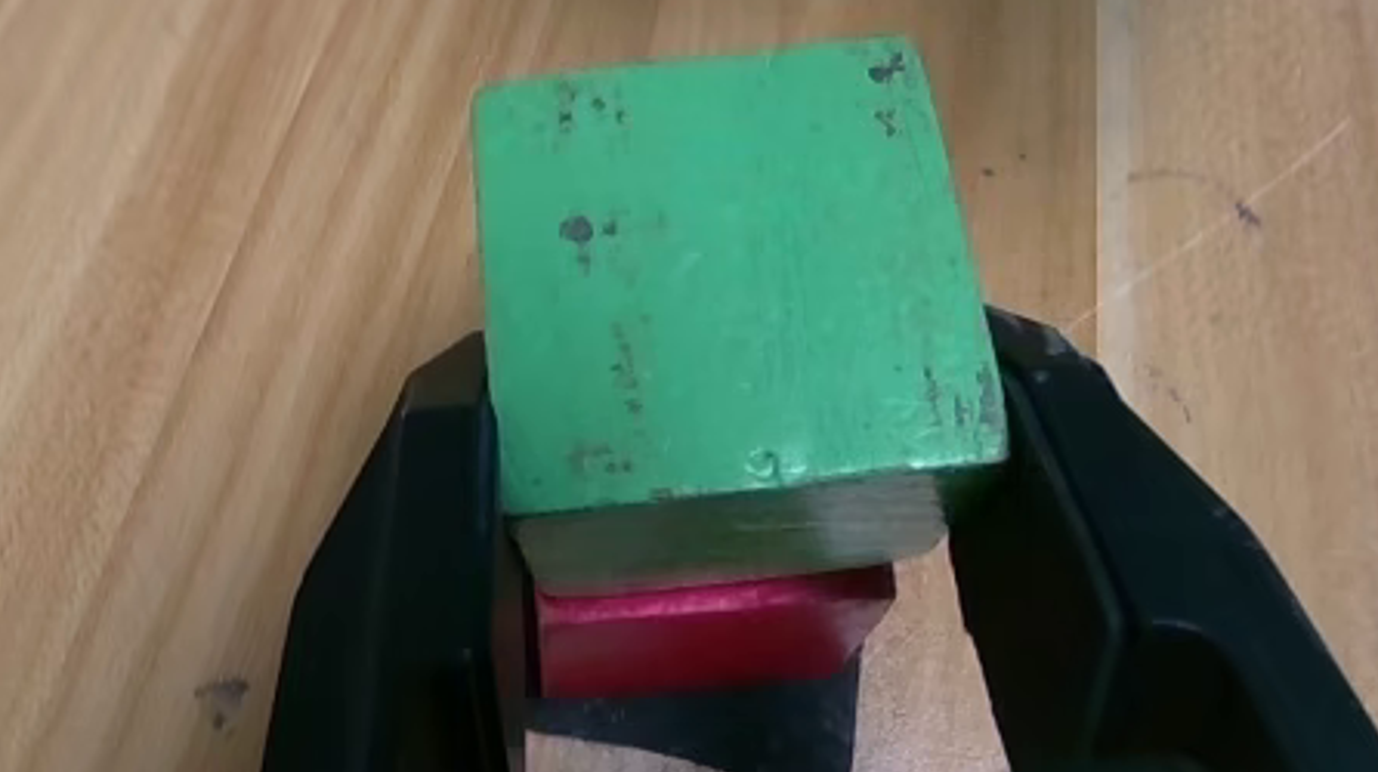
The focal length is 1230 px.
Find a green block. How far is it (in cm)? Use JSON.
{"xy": [749, 381], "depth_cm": 10.2}
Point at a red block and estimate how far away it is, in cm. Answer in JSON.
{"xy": [783, 628], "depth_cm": 13.5}
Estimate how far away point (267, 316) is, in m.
0.190
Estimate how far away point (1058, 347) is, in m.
0.105
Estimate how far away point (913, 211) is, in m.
0.106
